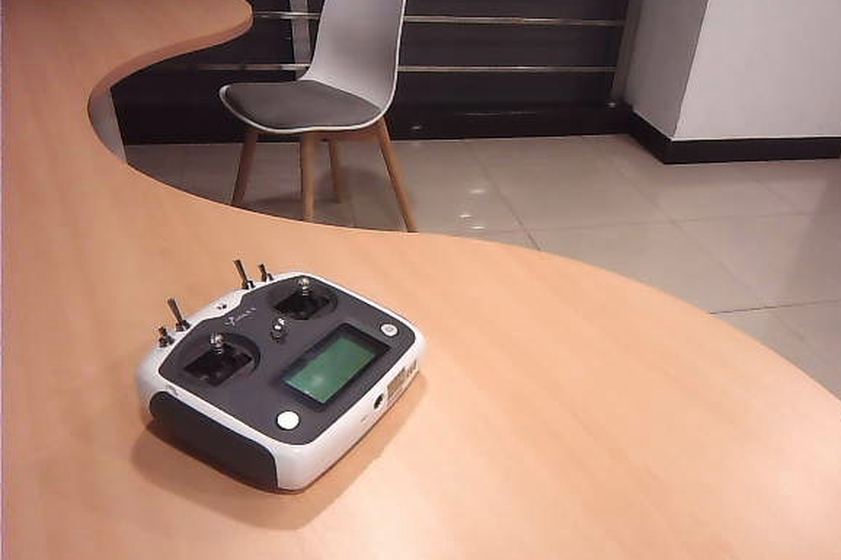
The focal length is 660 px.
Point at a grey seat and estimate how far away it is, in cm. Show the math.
Position in the image: (344, 95)
Edges: (232, 112), (388, 106)
Span in the image = sqrt((388 - 232)^2 + (112 - 106)^2) = 156 px
Real span ≈ 45.3 cm
Depth = focal length * real span / span in the image = 660 * 45.3 / 156 = 191.7 cm
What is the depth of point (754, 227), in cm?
264.1
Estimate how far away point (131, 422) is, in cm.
47.8
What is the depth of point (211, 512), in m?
0.419
